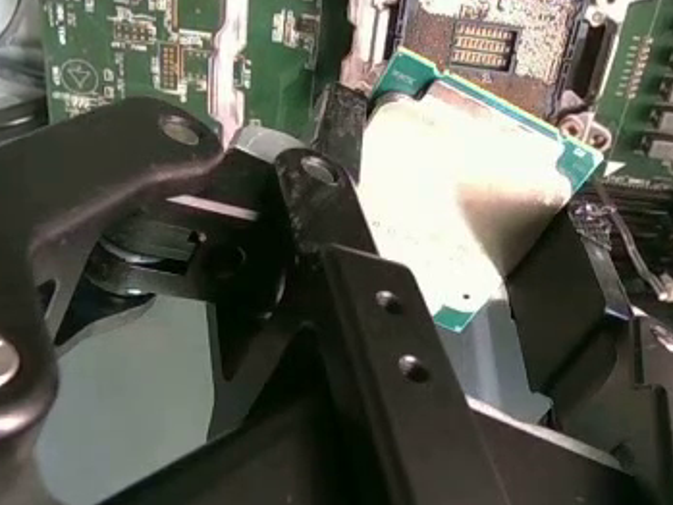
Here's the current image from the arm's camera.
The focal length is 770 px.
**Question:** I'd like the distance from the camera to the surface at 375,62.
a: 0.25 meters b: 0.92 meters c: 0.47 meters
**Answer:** a: 0.25 meters

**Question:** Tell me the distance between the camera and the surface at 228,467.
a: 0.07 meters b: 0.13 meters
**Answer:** a: 0.07 meters

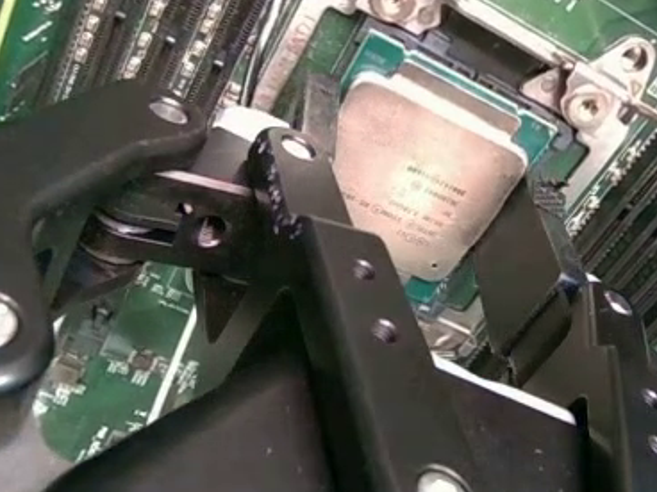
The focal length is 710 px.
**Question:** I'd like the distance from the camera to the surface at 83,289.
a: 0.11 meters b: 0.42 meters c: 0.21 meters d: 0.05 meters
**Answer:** a: 0.11 meters

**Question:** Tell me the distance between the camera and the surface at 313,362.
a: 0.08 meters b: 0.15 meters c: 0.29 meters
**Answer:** a: 0.08 meters

